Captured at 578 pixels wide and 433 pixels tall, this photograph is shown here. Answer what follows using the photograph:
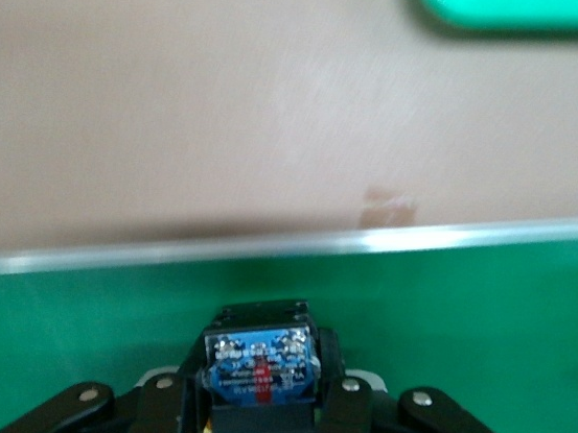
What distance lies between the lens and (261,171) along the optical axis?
0.719ft

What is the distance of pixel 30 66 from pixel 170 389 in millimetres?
194

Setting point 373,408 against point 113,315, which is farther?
point 113,315

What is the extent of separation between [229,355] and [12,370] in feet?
0.492

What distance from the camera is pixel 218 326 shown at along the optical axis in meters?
0.143

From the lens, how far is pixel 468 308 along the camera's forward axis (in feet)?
0.703

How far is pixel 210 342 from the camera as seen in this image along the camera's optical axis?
0.139 metres

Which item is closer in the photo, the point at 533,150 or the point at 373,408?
the point at 373,408

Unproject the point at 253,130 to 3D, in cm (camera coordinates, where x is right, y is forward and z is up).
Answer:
(-1.9, 21.7, 4.6)

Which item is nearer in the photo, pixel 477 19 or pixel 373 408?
pixel 373 408

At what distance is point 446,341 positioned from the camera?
217 mm

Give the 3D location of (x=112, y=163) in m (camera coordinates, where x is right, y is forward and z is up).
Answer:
(-0.096, 0.221, 0.029)

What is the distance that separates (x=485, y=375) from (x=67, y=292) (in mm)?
225

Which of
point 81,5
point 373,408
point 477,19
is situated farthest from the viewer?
point 81,5

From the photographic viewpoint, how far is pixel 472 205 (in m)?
0.218

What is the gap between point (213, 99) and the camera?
21.5cm

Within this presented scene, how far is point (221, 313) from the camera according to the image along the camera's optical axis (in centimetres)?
15.6

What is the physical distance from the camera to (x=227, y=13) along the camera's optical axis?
21.0 cm

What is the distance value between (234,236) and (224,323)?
3.30 inches

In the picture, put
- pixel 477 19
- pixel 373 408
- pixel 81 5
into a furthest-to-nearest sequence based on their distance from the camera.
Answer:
pixel 81 5
pixel 477 19
pixel 373 408

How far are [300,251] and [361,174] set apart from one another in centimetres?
5.3

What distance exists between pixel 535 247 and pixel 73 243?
0.832 ft

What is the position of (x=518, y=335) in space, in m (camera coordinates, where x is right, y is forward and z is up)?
(0.124, 0.215, -0.064)
